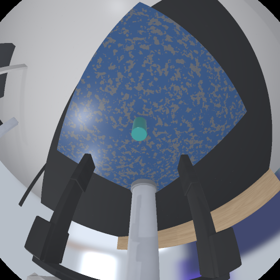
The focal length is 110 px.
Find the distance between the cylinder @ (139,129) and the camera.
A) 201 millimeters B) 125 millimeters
A) 201 millimeters
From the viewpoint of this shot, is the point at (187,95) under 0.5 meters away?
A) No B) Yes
B) Yes
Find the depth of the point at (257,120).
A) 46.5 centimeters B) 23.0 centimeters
B) 23.0 centimeters
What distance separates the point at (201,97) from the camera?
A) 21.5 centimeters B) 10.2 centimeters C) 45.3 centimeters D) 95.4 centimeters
A) 21.5 centimeters
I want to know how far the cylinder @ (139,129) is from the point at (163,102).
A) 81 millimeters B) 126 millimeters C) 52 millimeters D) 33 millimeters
A) 81 millimeters
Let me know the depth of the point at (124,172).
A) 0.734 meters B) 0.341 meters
B) 0.341 meters
